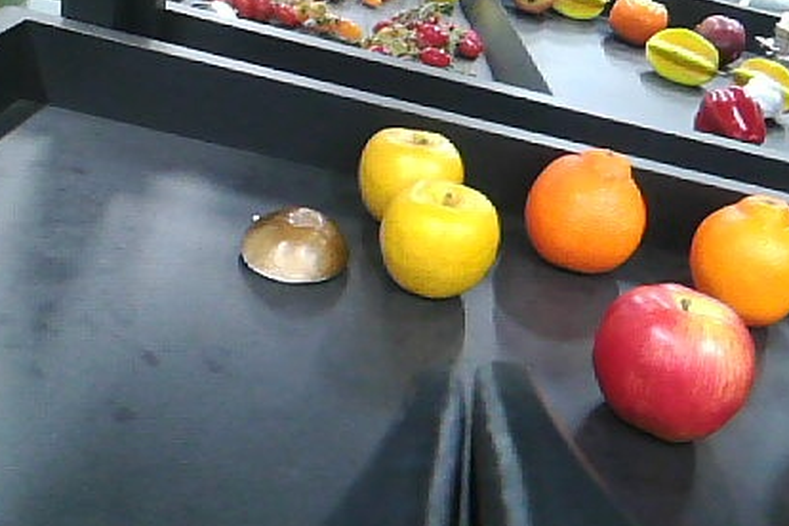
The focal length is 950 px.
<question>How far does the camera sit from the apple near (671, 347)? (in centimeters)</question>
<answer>The camera is 53.6 centimeters from the apple near (671, 347).</answer>
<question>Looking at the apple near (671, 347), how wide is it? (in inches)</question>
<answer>3.7 inches</answer>
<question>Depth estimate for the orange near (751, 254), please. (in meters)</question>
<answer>Looks like 0.695 meters.</answer>
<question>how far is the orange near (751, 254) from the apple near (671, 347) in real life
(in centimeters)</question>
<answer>19.0 centimeters or so.</answer>
